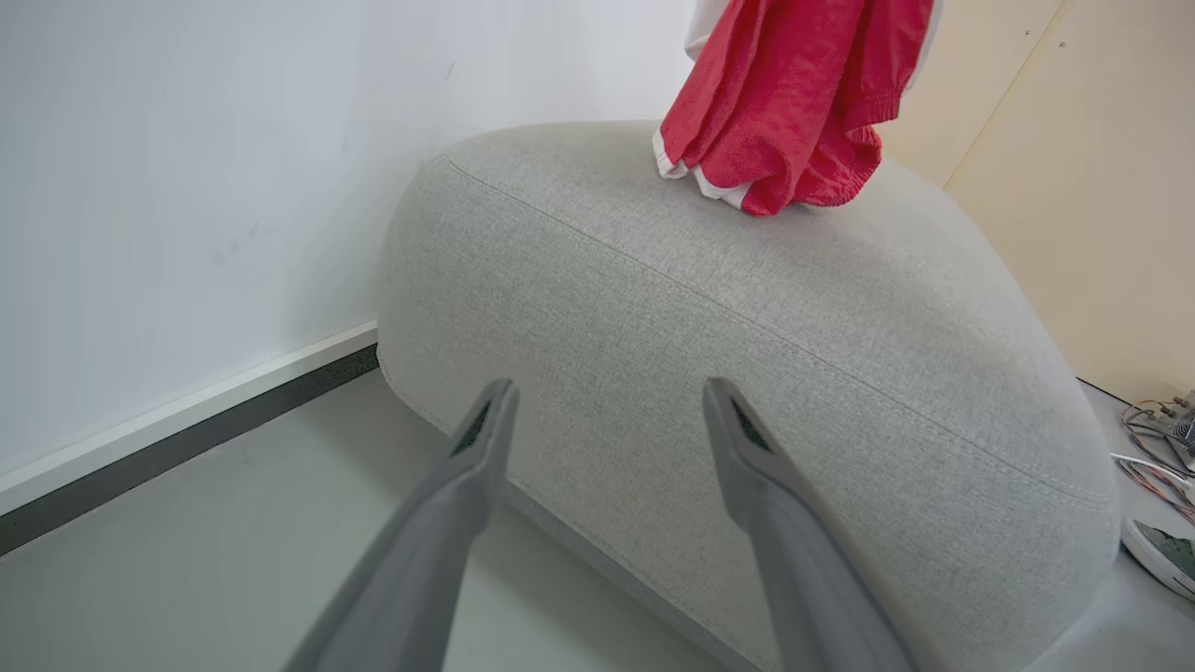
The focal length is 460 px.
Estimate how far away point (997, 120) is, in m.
1.041
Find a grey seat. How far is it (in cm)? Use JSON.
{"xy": [748, 309], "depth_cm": 27.2}
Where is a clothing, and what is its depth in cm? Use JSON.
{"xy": [794, 103], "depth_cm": 29.0}
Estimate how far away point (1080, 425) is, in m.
0.258
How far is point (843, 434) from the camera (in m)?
0.248
